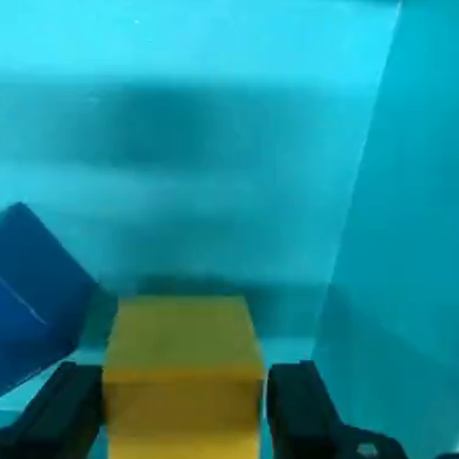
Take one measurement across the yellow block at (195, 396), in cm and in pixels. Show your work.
Actual size ≈ 4.6 cm
Endpoints: (104, 396), (260, 396)
Size in the image = 260 - 104 = 156 px
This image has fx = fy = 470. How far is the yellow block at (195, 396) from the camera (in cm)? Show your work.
Distance = focal length × actual size / size in the image = 470 × 4.6 / 156 = 13.9 cm
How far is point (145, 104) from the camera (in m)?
0.18
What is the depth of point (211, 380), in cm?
13.7
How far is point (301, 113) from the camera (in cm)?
18.8
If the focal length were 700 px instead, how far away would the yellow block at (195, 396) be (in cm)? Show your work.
Distance = focal length × actual size / size in the image = 700 × 4.6 / 156 = 20.6 cm
